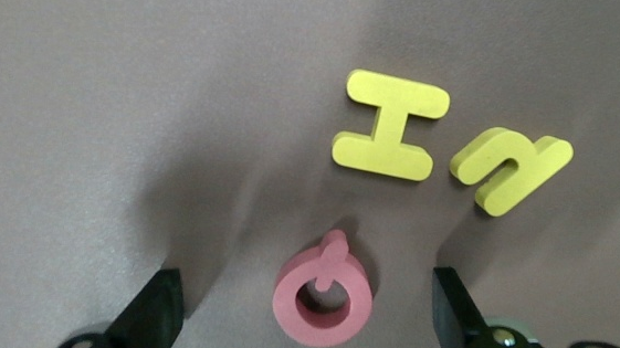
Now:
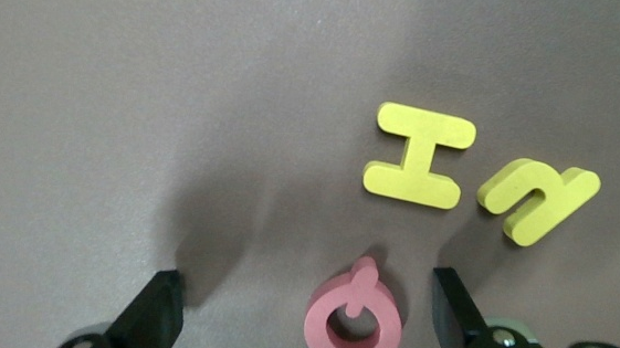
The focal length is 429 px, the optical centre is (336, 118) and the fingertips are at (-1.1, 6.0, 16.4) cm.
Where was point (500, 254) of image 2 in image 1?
[471, 225]
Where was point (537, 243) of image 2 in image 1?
[509, 213]
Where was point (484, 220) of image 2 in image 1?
[456, 191]
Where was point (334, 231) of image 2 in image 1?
[303, 205]
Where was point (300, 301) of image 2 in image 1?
[269, 276]
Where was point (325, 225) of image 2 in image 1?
[293, 199]
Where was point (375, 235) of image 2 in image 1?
[345, 208]
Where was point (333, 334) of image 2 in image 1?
[302, 307]
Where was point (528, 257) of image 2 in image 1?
[500, 227]
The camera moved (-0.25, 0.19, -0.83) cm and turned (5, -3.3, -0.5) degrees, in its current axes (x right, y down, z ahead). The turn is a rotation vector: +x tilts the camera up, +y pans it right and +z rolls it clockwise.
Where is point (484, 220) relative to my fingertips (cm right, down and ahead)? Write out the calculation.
Match in image 1: (456, 191)
Lens distortion: small
With the camera's turn undone = (456, 191) rotated by (-5, 3.3, 0.5) degrees = (485, 233)
Parallax in y = 233 - 220 = 13 px
Pixels from centre = 233 - 118 = 115 px
Depth = (focal length * move down - pixels from centre * move ahead) / parallax = (429 * 0.19 - 115 * (-0.83)) / 13 = (81.51 - (-95.45)) / 13 = 176.96 / 13 = 13.6 cm
Right of the camera = (x - centre x) * depth / focal length = (484 - 336) * 13.6 / 429 = 4.7 cm
Down from the camera = (y - centre y) * depth / focal length = (220 - 118) * 13.6 / 429 = 3.2 cm
Offset = (right, down, depth) - fingertips = (4.7, 3.2, 13.6) - (-1.1, 6.0, 16.4) = (5.8, -2.8, -2.8) cm
Between the fingers? no
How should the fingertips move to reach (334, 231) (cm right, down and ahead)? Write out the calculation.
Match in image 1: (303, 205)
Lens distortion: small
With the camera's turn undone = (303, 205) rotated by (-5, 3.3, 0.5) degrees = (326, 244)
Parallax in y = 244 - 231 = 13 px
Pixels from centre = 244 - 118 = 126 px
Depth = (focal length * move down - pixels from centre * move ahead) / parallax = (429 * 0.19 - 126 * (-0.83)) / 13 = (81.51 - (-104.58)) / 13 = 186.09 / 13 = 14.3 cm
Right of the camera = (x - centre x) * depth / focal length = (334 - 336) * 14.3 / 429 = -0.1 cm
Down from the camera = (y - centre y) * depth / focal length = (231 - 118) * 14.3 / 429 = 3.8 cm
Offset = (right, down, depth) - fingertips = (-0.1, 3.8, 14.3) - (-1.1, 6.0, 16.4) = (1.0, -2.2, -2.1) cm
Between the fingers? no
